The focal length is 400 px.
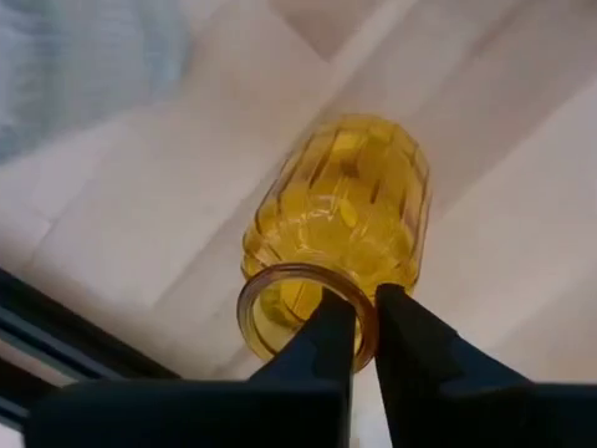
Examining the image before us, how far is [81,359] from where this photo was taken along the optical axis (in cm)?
22.2

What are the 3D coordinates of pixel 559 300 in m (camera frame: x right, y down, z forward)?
(0.156, 0.046, 0.230)

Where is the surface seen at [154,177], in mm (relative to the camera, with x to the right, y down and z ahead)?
(-69, -23, 199)

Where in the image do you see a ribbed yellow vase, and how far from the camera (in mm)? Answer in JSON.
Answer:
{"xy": [345, 213], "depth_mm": 111}

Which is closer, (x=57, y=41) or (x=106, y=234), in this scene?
(x=57, y=41)

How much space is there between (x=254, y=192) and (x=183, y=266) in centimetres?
5.8

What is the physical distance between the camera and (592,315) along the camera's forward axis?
0.23 m

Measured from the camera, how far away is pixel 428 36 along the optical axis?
17.4 centimetres

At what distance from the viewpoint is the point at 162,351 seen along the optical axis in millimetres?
243

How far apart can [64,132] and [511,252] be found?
23.5 cm

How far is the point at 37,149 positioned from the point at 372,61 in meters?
0.16

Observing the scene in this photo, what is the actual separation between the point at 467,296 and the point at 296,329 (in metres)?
0.16

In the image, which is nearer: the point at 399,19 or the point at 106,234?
the point at 399,19

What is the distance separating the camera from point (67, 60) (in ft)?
0.58

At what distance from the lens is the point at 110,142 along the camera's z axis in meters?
0.19

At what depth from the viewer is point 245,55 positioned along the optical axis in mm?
177

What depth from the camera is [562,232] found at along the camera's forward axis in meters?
0.21

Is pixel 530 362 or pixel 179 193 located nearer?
pixel 179 193
